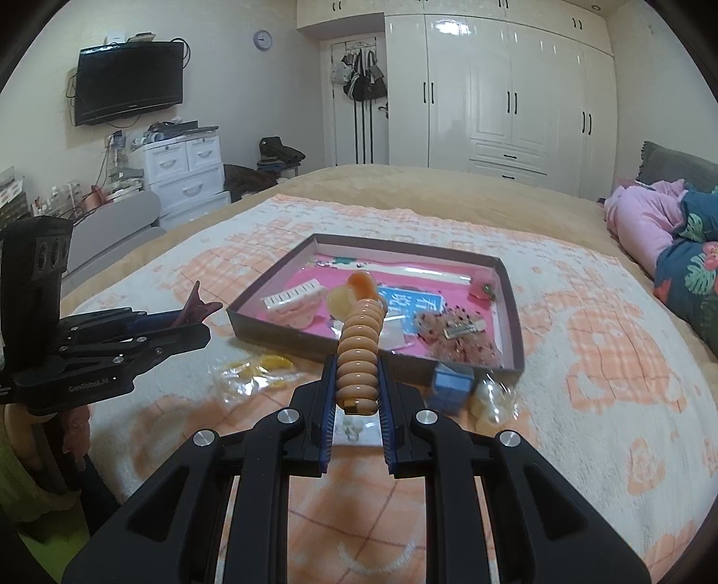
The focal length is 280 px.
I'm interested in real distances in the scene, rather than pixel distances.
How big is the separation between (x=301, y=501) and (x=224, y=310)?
26.4 centimetres

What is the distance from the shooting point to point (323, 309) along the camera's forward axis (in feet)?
1.098

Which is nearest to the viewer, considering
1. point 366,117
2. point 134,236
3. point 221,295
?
point 221,295

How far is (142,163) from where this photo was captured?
0.988 metres

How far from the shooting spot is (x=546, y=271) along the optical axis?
397 mm

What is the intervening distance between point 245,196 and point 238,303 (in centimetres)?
160.0

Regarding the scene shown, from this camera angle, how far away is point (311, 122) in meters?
2.783

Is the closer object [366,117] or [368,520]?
[368,520]

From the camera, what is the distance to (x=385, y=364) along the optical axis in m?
0.109

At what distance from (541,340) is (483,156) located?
251.1 centimetres

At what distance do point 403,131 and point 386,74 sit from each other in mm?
918

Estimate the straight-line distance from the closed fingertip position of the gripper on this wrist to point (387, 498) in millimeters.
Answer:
101

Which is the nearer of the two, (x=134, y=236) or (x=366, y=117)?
(x=134, y=236)

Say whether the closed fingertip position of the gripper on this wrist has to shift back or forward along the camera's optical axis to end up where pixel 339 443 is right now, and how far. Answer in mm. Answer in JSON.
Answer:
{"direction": "forward", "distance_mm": 47}

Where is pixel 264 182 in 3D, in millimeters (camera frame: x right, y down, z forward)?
(-608, -754, 1659)

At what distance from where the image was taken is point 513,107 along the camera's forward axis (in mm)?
1761

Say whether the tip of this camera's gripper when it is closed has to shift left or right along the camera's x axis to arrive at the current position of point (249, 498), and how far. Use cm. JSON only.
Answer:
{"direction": "left", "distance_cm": 2.5}

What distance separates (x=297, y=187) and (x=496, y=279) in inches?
33.50

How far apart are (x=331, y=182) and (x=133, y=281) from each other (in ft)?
2.876

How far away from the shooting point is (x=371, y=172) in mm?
1343

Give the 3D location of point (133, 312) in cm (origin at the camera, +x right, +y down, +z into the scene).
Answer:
(-17.4, 1.3, 16.4)

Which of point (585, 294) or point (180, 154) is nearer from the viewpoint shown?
point (585, 294)

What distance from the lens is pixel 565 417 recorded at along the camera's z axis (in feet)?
0.582

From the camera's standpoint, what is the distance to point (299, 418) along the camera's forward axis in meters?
0.075

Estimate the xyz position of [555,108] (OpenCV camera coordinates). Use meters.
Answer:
(1.824, -1.708, 1.567)

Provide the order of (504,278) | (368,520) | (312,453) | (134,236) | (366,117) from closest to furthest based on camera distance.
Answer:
(312,453), (368,520), (504,278), (134,236), (366,117)

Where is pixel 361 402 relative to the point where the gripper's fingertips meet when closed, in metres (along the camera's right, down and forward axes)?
(0.001, 0.004, -0.031)
